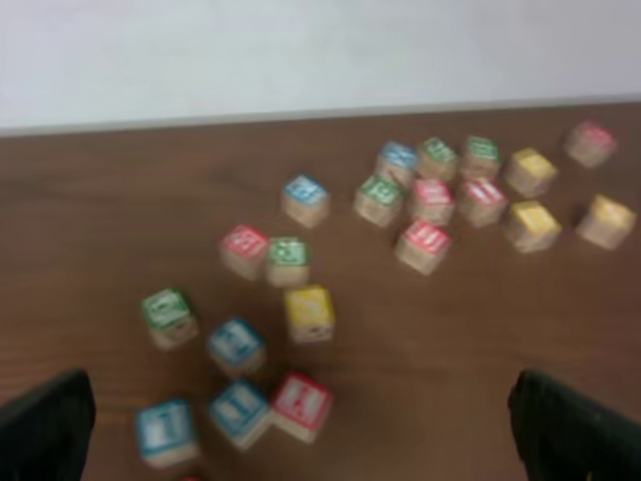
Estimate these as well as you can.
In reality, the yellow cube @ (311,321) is 3.6 cm wide.
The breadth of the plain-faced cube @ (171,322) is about 3.2 cm.
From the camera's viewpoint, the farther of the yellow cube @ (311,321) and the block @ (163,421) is the yellow cube.
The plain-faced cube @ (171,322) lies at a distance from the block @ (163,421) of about 7.3 cm.
